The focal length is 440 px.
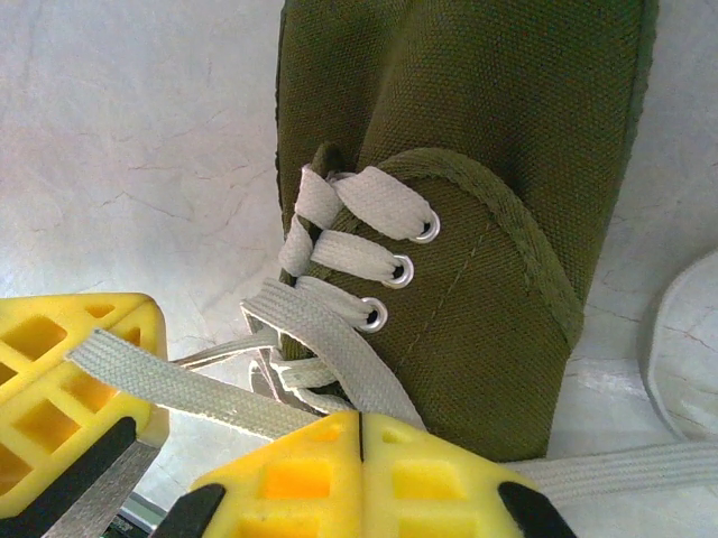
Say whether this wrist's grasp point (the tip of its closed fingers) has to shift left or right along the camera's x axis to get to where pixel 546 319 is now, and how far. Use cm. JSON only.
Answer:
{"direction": "right", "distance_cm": 4.1}

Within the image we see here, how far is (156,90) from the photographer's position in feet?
0.709

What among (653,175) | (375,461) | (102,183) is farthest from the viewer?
(102,183)

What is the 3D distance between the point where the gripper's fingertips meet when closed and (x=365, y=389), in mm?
10

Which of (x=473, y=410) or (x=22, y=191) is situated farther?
(x=22, y=191)

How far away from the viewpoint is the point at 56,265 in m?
0.326

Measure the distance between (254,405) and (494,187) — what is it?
2.80 inches

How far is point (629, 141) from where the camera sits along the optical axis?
98 millimetres

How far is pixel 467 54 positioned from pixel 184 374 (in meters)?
0.093

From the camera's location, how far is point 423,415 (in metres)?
0.102

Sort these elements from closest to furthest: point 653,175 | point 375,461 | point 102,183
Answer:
point 375,461 < point 653,175 < point 102,183

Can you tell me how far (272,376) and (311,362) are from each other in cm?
1.9

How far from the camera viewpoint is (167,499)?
12.66 inches

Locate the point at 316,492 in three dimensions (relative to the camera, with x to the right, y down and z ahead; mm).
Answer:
(-6, 37, 73)

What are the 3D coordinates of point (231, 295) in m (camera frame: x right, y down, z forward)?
(-0.062, 0.013, 0.223)

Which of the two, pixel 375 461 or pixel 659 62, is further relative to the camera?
pixel 659 62

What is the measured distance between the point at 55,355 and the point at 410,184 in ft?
0.299

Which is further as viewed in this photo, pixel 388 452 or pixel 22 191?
pixel 22 191

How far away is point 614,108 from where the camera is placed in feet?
0.300

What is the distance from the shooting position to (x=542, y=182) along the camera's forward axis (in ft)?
0.311

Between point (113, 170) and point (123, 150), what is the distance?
0.018m

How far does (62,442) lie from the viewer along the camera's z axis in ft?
0.308

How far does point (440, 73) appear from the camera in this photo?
3.81 inches

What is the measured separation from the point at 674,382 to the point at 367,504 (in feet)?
0.366

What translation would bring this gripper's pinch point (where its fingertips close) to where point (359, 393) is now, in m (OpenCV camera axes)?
(0.000, -0.009, 0.001)

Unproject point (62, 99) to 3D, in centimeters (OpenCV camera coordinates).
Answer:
(-17.7, -10.4, 26.5)

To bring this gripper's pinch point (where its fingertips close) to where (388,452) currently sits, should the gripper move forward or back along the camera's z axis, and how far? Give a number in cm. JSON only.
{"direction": "back", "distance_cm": 2.0}
